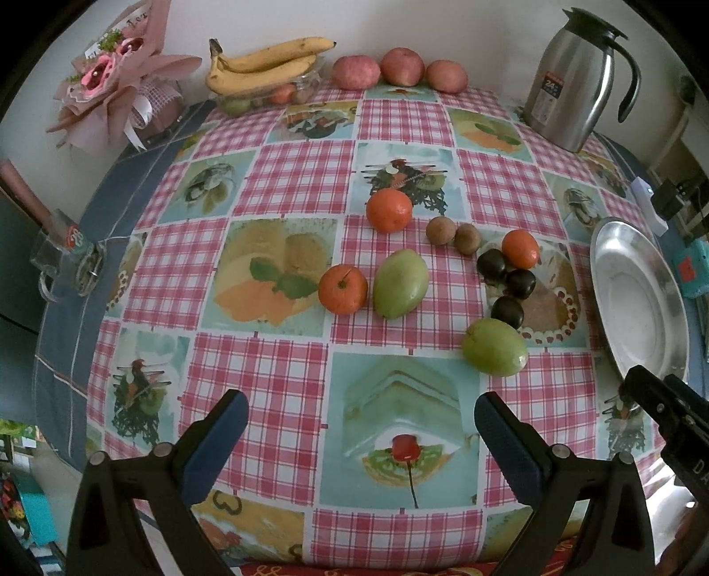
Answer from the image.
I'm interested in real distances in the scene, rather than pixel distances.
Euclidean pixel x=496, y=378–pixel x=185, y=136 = 0.565 m
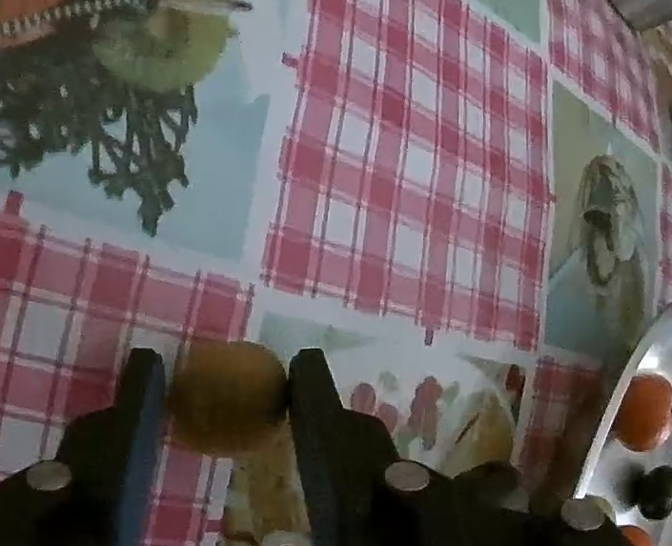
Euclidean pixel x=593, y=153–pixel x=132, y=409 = 0.234 m
